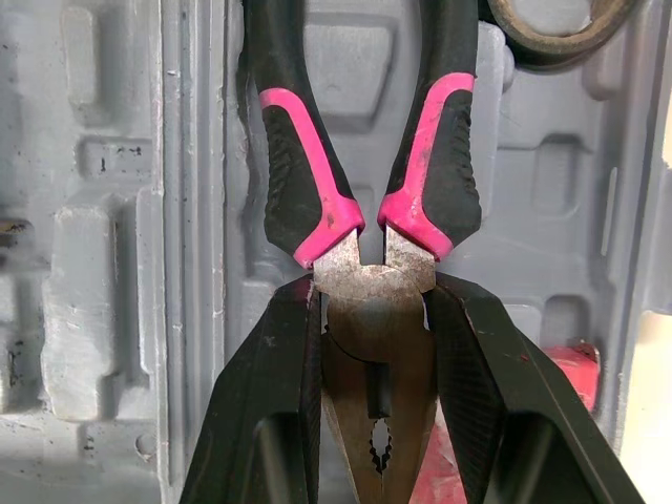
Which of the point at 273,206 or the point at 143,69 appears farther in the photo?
the point at 143,69

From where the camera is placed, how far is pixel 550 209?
0.396 ft

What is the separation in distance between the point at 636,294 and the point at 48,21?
7.06 inches

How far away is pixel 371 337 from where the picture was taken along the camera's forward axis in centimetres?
8.8

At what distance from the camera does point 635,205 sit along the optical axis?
0.112 metres

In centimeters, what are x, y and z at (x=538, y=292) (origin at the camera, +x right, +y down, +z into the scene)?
(6.0, 1.2, 12.3)

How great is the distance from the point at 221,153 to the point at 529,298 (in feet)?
0.322

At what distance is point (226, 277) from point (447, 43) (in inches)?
3.23

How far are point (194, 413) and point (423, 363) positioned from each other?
69 mm

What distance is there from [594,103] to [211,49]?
0.107 metres

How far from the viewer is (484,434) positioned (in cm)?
6.3

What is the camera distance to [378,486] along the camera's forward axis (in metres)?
0.090

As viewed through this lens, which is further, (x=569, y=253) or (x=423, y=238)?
(x=569, y=253)

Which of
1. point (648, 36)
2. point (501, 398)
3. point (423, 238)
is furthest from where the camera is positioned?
point (648, 36)

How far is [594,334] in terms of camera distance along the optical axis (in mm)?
122

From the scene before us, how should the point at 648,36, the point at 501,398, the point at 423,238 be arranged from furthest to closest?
the point at 648,36 → the point at 423,238 → the point at 501,398

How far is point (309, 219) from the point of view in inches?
3.50

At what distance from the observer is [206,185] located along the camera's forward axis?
11.1 centimetres

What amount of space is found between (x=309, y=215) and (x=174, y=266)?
4.6 cm

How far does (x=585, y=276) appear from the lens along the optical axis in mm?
121

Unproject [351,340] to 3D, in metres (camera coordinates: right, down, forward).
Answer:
(0.003, 0.019, 0.088)

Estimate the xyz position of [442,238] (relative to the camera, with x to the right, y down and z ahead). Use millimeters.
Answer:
(22, -3, 89)

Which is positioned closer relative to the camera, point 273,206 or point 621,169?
point 273,206
